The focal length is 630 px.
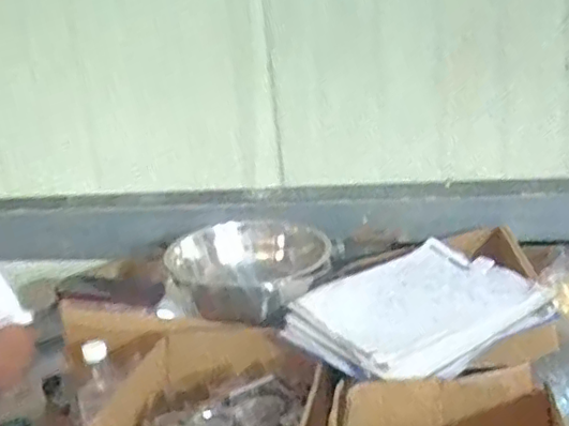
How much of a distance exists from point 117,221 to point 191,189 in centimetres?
16.5

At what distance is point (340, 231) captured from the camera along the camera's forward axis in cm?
116.2

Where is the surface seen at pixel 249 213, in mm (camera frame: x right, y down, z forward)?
(-67, 1, 1208)

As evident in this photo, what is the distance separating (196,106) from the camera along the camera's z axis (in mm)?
1168

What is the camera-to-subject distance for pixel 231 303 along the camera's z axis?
92.3 centimetres

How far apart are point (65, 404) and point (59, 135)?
0.504 m

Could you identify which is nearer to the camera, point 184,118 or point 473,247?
point 473,247

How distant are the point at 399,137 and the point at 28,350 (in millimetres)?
696

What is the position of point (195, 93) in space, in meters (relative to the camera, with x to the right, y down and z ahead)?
(-0.161, -0.217, 1.161)

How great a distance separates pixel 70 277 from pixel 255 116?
1.611 ft

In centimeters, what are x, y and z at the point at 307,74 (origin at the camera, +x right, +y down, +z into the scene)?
(3.9, -24.0, 109.6)

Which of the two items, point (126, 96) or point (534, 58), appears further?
point (126, 96)

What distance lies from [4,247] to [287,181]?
61.0cm

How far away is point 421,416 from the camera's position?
0.724 m

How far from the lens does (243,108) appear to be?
1.143 m

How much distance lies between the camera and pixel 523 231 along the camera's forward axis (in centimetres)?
125.1

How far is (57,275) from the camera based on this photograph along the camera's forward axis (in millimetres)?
1268

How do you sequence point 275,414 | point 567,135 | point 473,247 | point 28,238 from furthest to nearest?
point 28,238, point 567,135, point 473,247, point 275,414

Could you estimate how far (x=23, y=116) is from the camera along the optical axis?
125.3 cm

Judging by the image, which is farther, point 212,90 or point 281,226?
point 212,90

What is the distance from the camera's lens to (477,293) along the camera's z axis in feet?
2.882

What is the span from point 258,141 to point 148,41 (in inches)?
10.45

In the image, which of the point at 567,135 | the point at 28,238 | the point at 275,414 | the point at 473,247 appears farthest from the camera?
the point at 28,238
